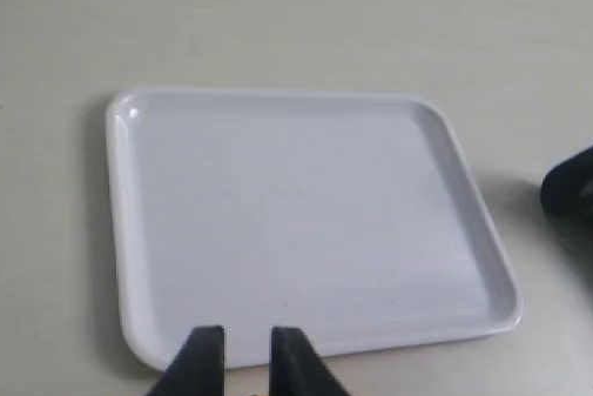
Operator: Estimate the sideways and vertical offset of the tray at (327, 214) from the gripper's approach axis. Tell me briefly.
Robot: Shift 5.1 cm to the right and 6.4 cm down.
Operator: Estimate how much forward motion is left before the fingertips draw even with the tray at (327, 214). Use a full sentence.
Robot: The approach-axis offset between the TCP and the tray at (327, 214) is 26.1 cm.
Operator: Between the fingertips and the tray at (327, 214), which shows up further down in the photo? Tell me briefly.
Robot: The fingertips are further down in the photo.
